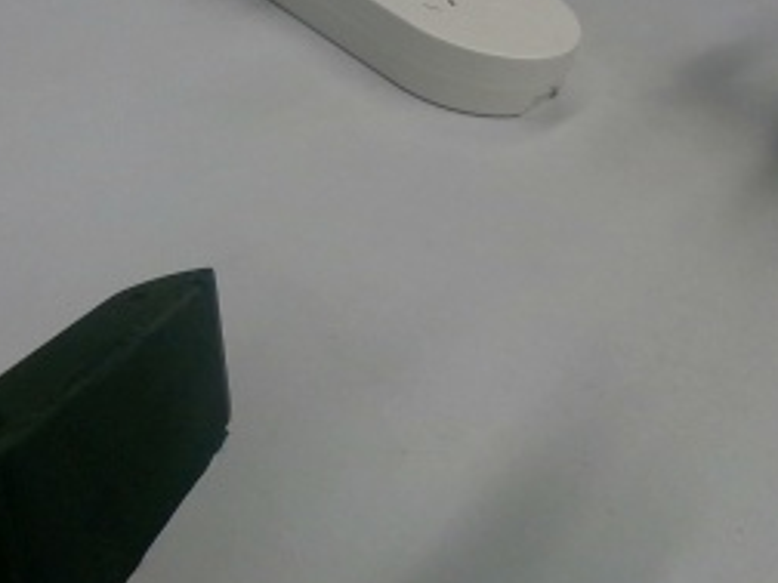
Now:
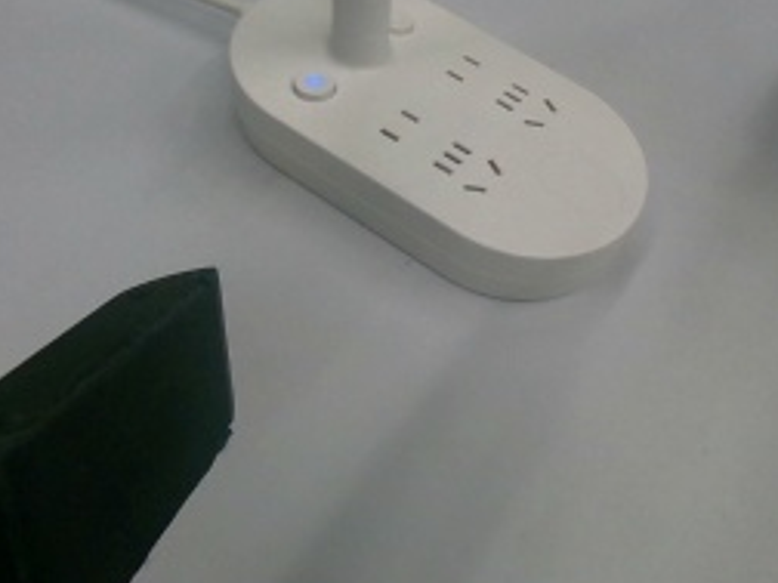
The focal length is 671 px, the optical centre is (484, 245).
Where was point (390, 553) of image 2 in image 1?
[307, 226]
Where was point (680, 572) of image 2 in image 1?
[572, 298]
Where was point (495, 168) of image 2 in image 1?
[452, 2]
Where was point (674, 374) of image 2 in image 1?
[589, 185]
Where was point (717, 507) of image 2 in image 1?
[614, 269]
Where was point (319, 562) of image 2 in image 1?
[241, 216]
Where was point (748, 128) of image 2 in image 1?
[683, 69]
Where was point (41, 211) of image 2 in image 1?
out of view
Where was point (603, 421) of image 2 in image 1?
[519, 195]
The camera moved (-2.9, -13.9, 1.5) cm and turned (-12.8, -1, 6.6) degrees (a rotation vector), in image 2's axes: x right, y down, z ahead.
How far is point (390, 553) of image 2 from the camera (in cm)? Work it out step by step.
Match in image 1: (307, 226)
Lens distortion: small
With the camera's turn undone = (307, 226) rotated by (12.8, 1, -6.6) degrees = (305, 94)
Parallax in y = 94 - 553 = -459 px
Pixels from centre = 94 - 245 = -151 px
Depth = (focal length × move down - pixels from centre × move ahead) / parallax = (671 × (-13.9) - (-151) × 1.5) / (-459) = (-9326.9 - (-226.5)) / (-459) = -9100.4 / (-459) = 19.8 cm
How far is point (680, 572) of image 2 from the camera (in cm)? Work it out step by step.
Match in image 1: (572, 298)
Lens distortion: small
With the camera's turn undone = (572, 298) rotated by (12.8, 1, -6.6) degrees = (582, 136)
Parallax in y = 136 - 572 = -436 px
Pixels from centre = 136 - 245 = -109 px
Depth = (focal length × move down - pixels from centre × move ahead) / parallax = (671 × (-13.9) - (-109) × 1.5) / (-436) = (-9326.9 - (-163.5)) / (-436) = -9163.4 / (-436) = 21.0 cm
